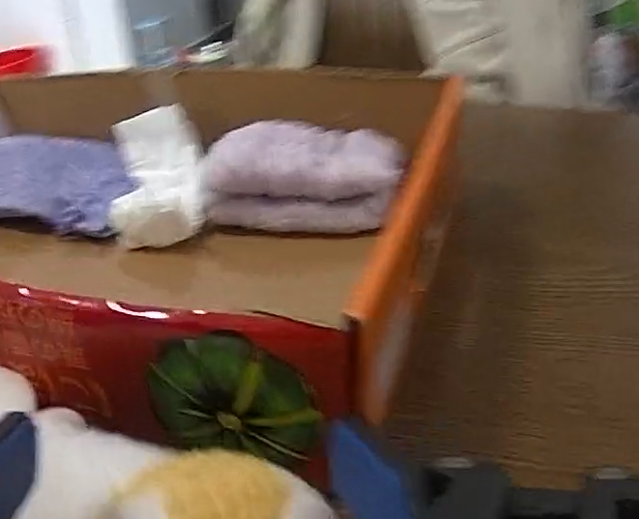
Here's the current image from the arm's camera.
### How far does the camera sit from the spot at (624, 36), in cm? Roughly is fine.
Around 172 centimeters.

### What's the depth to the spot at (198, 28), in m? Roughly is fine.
3.43 meters, roughly.

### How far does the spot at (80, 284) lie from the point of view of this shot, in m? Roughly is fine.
I'd say 0.34 meters.

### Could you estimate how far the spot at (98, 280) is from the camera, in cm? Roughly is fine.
The camera is 34 centimeters from the spot at (98, 280).

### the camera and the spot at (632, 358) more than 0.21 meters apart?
Yep

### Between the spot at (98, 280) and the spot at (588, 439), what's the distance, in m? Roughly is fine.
The distance is about 0.24 meters.

